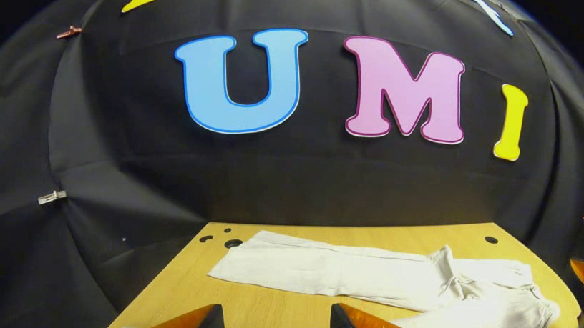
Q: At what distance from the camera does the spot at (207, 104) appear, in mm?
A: 533 millimetres
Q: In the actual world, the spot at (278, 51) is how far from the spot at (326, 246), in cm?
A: 56.1 centimetres
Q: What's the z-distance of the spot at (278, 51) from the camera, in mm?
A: 484 millimetres
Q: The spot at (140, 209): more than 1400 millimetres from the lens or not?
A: nope
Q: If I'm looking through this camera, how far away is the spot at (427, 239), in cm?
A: 54.6 centimetres
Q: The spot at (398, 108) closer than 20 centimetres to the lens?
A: nope
